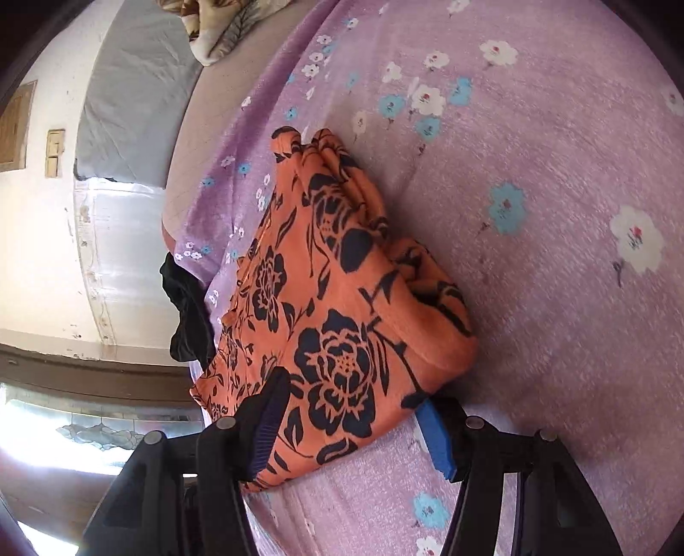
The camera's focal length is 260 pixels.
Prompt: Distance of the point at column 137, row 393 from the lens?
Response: 93.4 cm.

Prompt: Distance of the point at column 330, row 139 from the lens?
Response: 16.7 cm.

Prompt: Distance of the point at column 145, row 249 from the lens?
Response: 138.4 cm.

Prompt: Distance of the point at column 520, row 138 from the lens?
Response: 7.8 cm.

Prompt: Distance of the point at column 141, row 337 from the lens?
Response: 103.2 cm.

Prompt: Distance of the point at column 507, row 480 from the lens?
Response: 7.2 cm.

